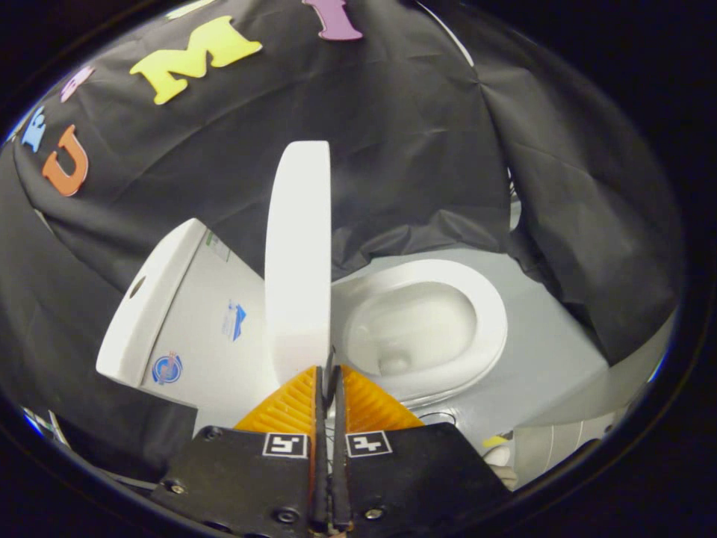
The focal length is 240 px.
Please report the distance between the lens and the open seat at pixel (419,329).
23.5 inches
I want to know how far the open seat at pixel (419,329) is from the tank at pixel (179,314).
21.3 inches
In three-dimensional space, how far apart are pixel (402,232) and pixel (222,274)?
35.8 inches
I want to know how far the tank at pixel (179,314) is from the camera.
10.9 inches
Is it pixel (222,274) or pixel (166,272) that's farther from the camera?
pixel (222,274)
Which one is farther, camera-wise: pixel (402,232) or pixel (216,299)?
pixel (402,232)
